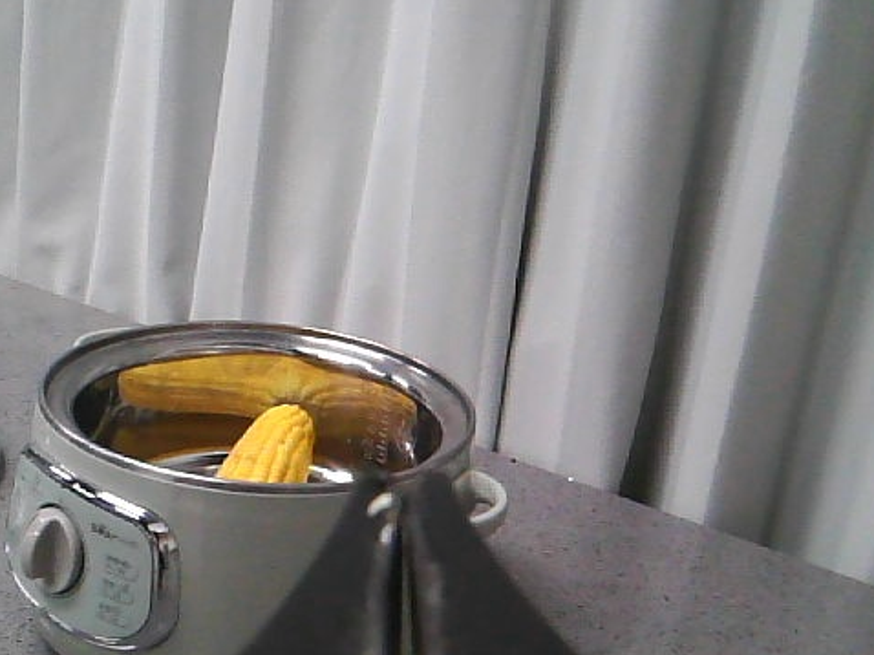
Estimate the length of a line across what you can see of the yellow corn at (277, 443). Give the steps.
Real size ~ 4.8 cm
Edges: (236, 443), (315, 443)
Size in the image = 315 - 236 = 79 px
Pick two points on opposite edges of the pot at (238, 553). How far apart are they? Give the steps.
Real size ~ 25.2 cm
Edges: (19, 586), (412, 360)
Size in the image = sqrt((412 - 19)**2 + (586 - 360)**2) = 453 px
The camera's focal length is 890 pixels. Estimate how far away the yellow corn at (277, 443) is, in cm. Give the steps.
Depth = focal length * real size / size in the image = 890 * 4.8 / 79 = 54.1 cm
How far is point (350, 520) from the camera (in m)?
0.10
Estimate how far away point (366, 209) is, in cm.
82.8
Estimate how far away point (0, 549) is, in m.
0.54
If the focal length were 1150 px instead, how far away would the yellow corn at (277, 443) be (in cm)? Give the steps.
Depth = focal length * real size / size in the image = 1150 * 4.8 / 79 = 69.9 cm
